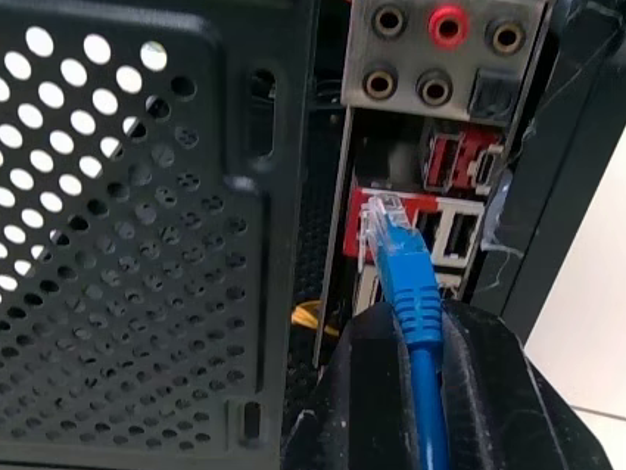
Identify the one closer to the camera: pixel [134, 21] or pixel [391, 316]. pixel [391, 316]
Identify the one closer to the camera: pixel [55, 448] or pixel [436, 8]. pixel [436, 8]
Identify the one closer to the camera: pixel [339, 12] or pixel [279, 257]. pixel [339, 12]
Give me the range from the camera to pixel [146, 81]. Measure in m. Leave out the unit. 0.120
Measure pixel [339, 12] to pixel [279, 257], straight line. Measure in m. Leave out the unit. 0.059
